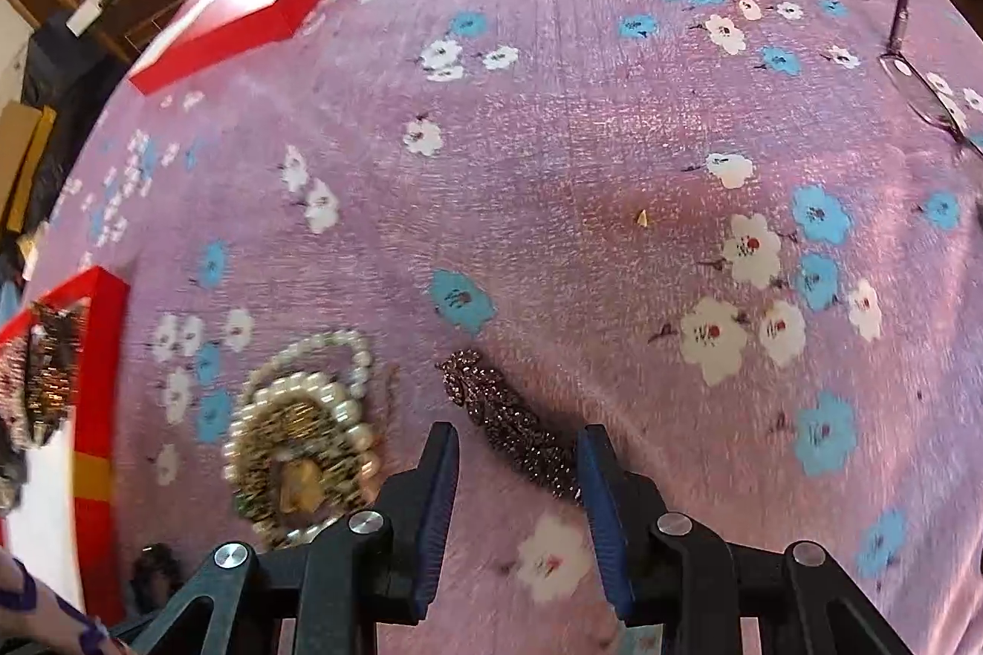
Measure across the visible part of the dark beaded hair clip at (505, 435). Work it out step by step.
Real size ≈ 1.7 cm
Opposite edges: (492, 449), (530, 411)
Size in the image = √((530 - 492)² + (449 - 411)²) = 54 px
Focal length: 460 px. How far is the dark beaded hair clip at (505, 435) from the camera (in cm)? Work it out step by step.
Depth = focal length × real size / size in the image = 460 × 1.7 / 54 = 14.5 cm
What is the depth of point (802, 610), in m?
0.051
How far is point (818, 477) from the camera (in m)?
0.114
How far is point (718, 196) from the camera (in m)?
0.153
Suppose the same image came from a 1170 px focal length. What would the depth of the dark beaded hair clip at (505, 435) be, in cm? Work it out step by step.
Depth = focal length × real size / size in the image = 1170 × 1.7 / 54 = 36.8 cm
